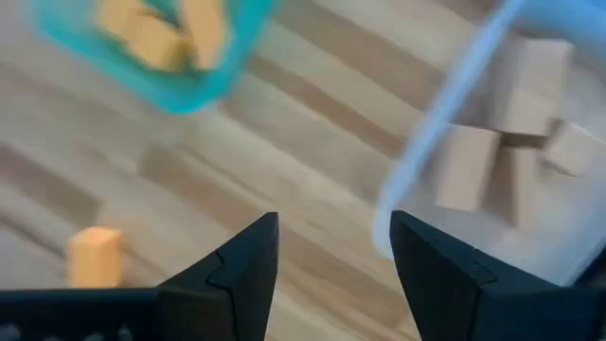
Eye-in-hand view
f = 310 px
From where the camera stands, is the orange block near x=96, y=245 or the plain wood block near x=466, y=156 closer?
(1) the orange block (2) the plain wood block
(2)
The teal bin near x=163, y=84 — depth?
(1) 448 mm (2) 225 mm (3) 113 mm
(2)
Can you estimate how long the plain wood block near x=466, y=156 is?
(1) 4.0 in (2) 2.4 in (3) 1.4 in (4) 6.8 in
(2)
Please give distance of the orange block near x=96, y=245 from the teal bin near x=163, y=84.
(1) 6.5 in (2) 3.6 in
(1)
